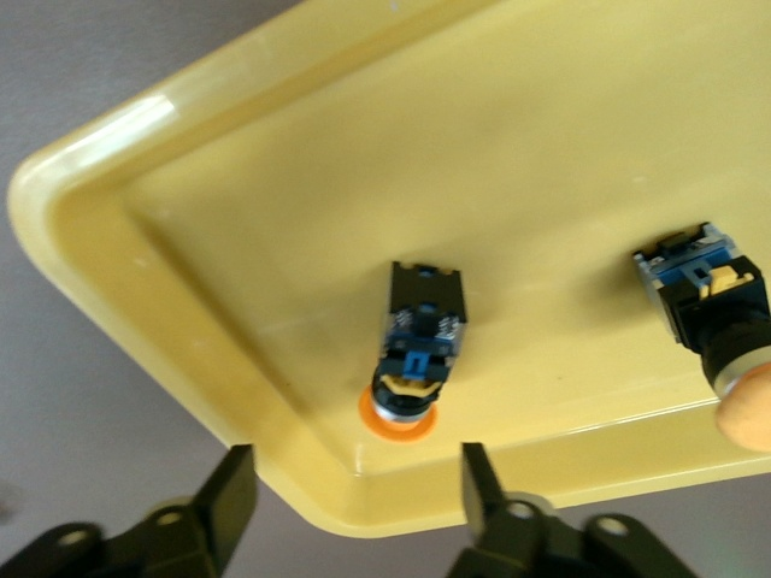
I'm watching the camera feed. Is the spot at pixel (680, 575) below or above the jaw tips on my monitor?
below
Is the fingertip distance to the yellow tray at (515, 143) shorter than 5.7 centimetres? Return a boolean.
false
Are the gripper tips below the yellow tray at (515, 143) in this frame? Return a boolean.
true
